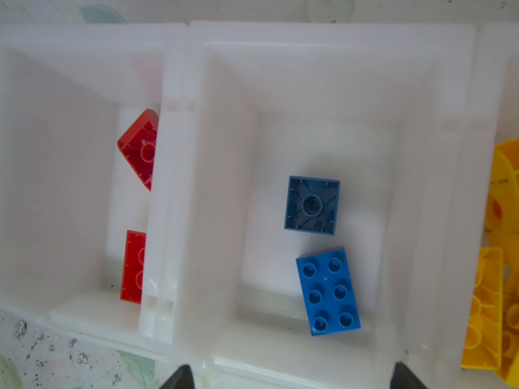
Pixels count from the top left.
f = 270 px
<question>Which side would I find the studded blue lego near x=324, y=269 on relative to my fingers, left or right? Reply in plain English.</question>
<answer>Relative to the end effector, the studded blue lego near x=324, y=269 falls on the right.</answer>
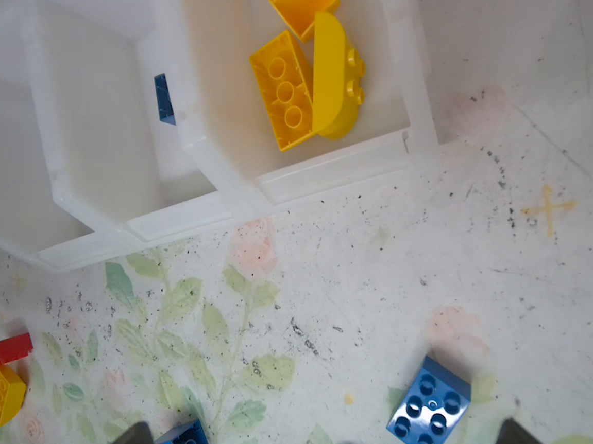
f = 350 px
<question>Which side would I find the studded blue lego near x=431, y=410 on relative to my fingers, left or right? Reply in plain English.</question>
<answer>Relative to the end effector, the studded blue lego near x=431, y=410 falls on the right.</answer>
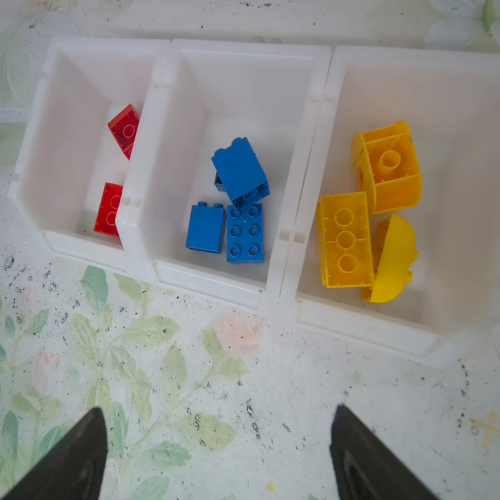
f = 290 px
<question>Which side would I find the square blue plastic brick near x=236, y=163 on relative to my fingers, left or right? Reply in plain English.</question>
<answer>Relative to the end effector, the square blue plastic brick near x=236, y=163 falls on the right.</answer>
